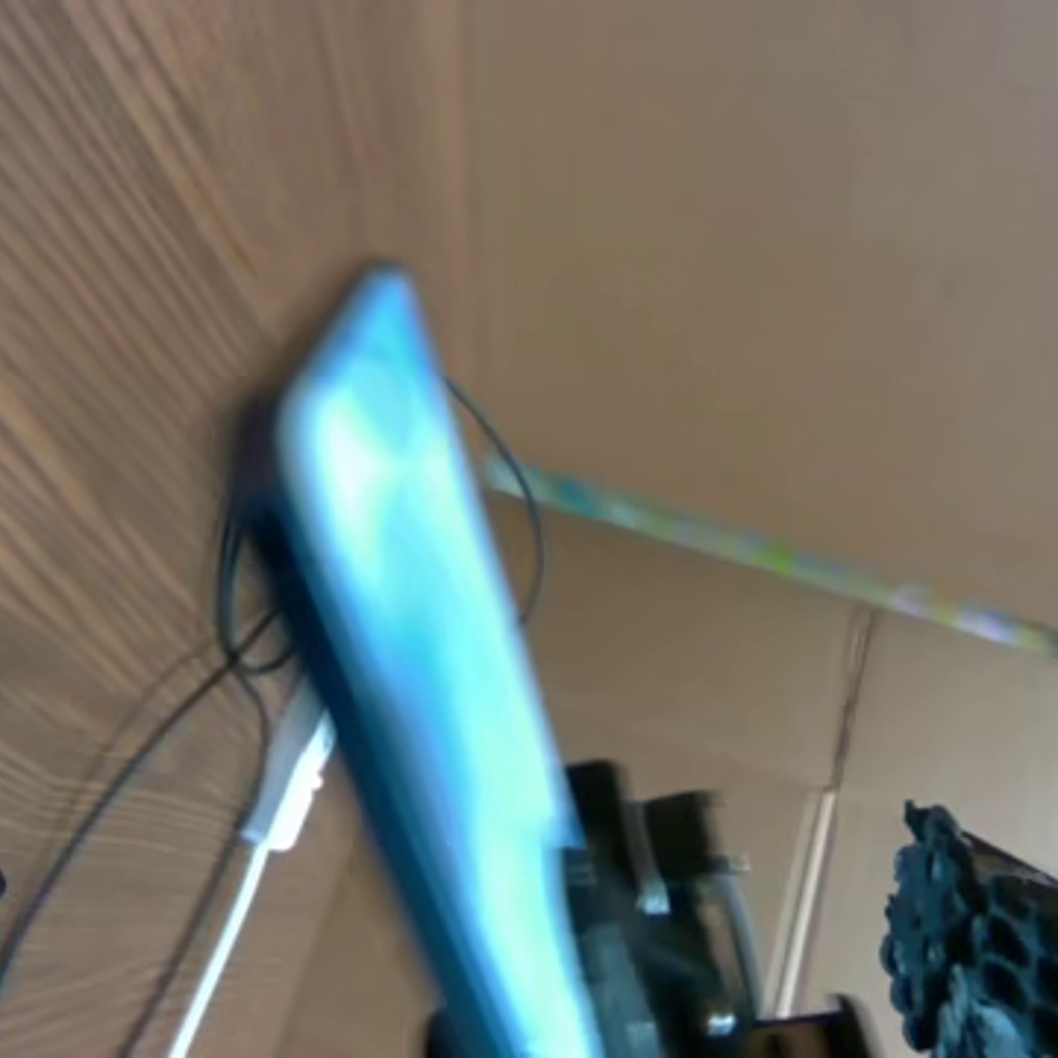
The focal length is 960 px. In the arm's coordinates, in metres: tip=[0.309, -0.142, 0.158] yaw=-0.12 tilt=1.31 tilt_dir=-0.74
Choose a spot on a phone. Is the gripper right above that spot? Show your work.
Phone: at (360, 495)
Where the gripper would land: (439, 868)
Gap right in the picture ≈ 0.023 m, ignoring height (the point only appears left of the landing spot because of the viewpoint)
Gap up in the picture ≈ 0.026 m
Picture right, in the arm's axes = (cos(yaw), sin(yaw)) = (cos(-0.12), sin(-0.12)) = (0.993, -0.120)
Picture up, in the arm's axes = (-sin(yaw), cos(yaw)) = (0.120, 0.993)
Move = gap right × picture right + gap up × picture up = 0.023 × (0.993, -0.120) + 0.026 × (0.120, 0.993) = (0.026, 0.023) m
Target = tip + move = (0.309, -0.142) + (0.026, 0.023) = (0.335, -0.119) m
Length of the move = √(0.026² + 0.023²) = 0.035 m
Lined up (within 0.02 m)? 0.035 ≥ 0.02, so no
